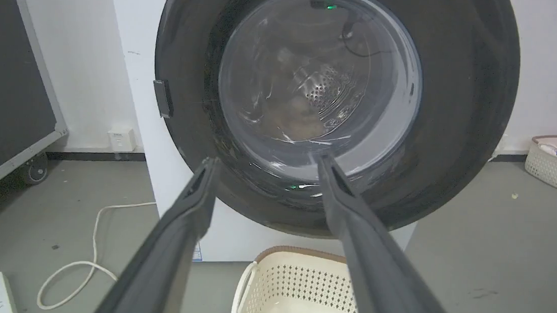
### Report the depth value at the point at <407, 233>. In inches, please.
24.6

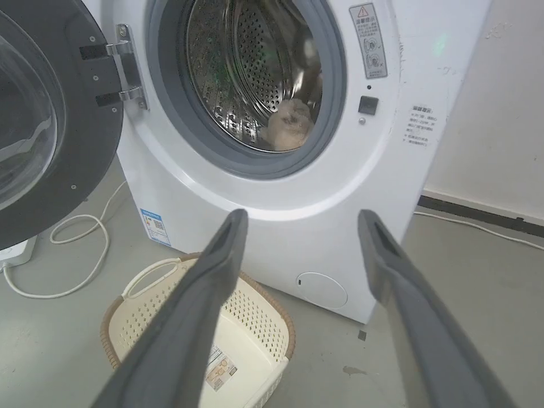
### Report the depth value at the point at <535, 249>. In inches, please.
30.4

